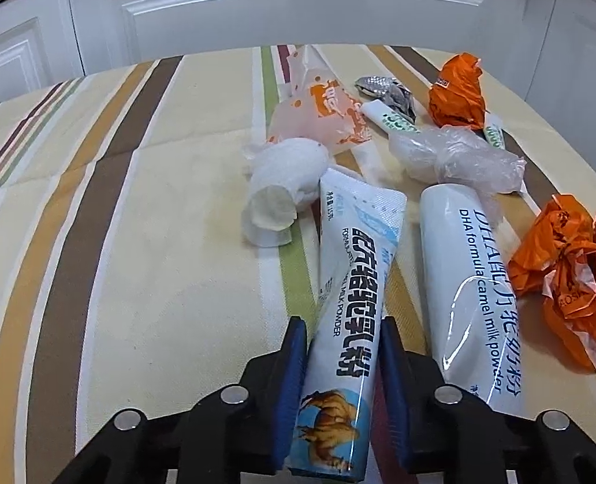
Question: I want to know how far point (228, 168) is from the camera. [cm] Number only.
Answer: 21.4

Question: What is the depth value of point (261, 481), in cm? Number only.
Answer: 10.0

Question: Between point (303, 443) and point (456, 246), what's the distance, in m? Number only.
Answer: 0.098

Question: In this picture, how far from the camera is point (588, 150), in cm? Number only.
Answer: 46.1

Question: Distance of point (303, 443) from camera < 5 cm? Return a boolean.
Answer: False

